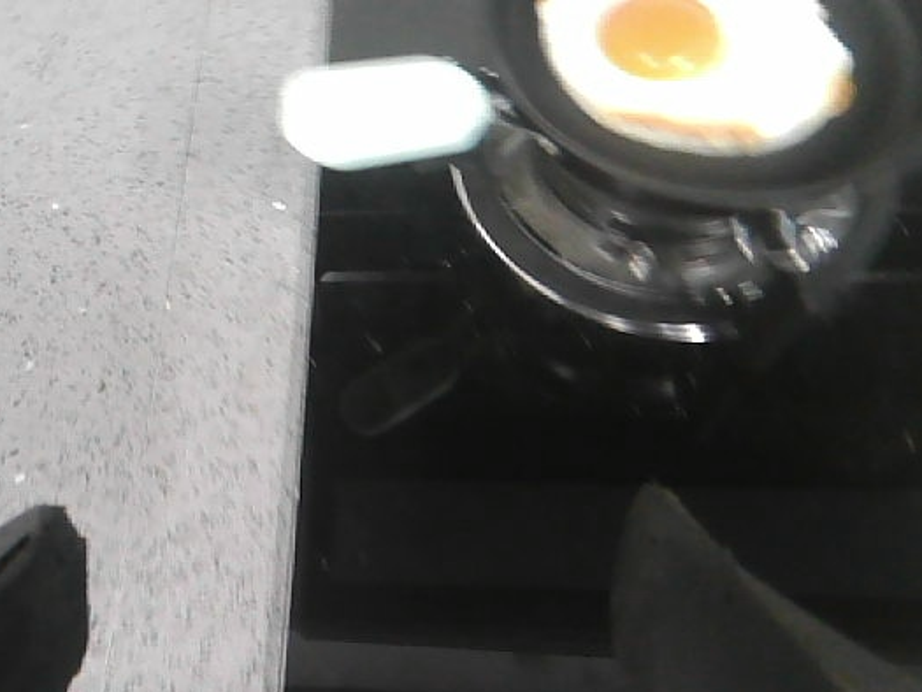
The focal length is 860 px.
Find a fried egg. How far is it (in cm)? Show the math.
Location: (687, 62)
Opposite edges: (559, 78), (850, 78)
Size in the image = 850 - 559 = 291 px
True size ≈ 10.0 cm
Distance from the camera = focal length · true size / size in the image = 860 · 10.0 / 291 = 29.6 cm
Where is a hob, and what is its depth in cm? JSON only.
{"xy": [469, 562], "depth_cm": 30.3}
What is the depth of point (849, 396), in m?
0.324
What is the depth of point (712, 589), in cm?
9.1
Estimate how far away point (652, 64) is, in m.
0.298
